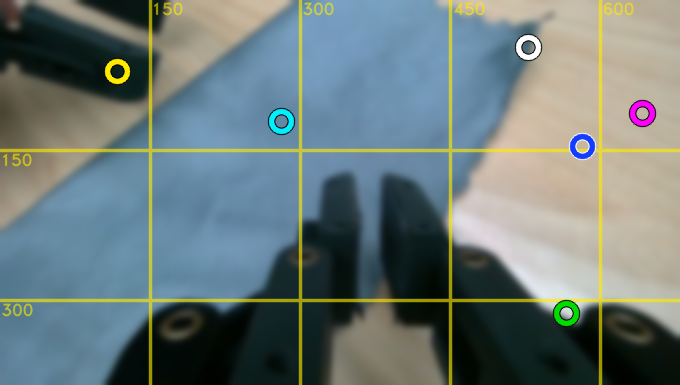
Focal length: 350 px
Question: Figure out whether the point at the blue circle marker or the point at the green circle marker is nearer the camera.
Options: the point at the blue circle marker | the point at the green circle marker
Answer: the point at the green circle marker

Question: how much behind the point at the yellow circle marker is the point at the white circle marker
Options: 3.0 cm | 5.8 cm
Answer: 3.0 cm

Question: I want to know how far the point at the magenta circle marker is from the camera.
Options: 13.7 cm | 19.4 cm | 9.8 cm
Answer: 13.7 cm

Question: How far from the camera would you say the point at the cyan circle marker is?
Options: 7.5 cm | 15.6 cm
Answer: 15.6 cm

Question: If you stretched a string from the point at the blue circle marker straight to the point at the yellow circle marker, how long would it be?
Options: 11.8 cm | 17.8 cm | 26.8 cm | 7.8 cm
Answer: 17.8 cm

